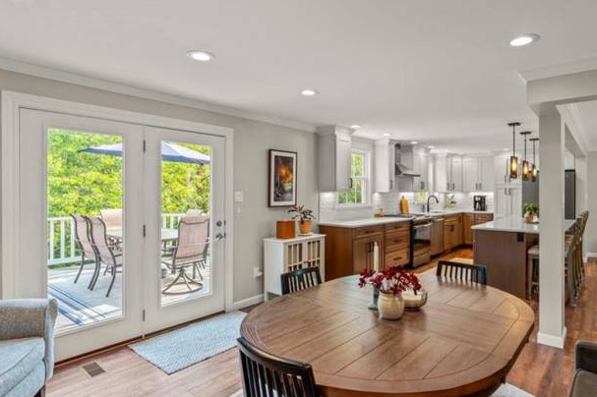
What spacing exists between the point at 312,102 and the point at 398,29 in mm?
1847

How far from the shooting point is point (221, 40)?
229cm

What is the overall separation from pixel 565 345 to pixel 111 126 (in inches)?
175

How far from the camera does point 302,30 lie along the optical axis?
2101 millimetres

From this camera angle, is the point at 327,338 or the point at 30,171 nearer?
the point at 327,338

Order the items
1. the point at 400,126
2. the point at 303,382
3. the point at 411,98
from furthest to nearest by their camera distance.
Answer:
1. the point at 400,126
2. the point at 411,98
3. the point at 303,382

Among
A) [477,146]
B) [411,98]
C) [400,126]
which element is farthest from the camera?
[477,146]

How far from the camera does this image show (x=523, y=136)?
5.74 meters

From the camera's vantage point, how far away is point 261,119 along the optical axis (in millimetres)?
4461

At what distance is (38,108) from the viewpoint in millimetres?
2947

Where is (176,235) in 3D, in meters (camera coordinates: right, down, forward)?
(-1.21, 0.37, 3.79)

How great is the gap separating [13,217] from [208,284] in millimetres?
1810

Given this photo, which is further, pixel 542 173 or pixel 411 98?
pixel 411 98

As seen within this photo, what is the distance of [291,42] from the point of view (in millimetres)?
2280

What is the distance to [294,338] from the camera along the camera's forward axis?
1602mm

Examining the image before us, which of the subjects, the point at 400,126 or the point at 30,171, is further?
the point at 400,126

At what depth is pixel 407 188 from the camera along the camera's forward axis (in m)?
7.13

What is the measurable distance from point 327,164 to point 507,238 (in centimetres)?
257

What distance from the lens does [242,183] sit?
169 inches

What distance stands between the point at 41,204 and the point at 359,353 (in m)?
2.77

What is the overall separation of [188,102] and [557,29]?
125 inches

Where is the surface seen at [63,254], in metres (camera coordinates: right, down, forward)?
(-1.87, 0.45, 3.11)

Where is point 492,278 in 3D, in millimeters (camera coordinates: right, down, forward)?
(2535, 1046, 4472)
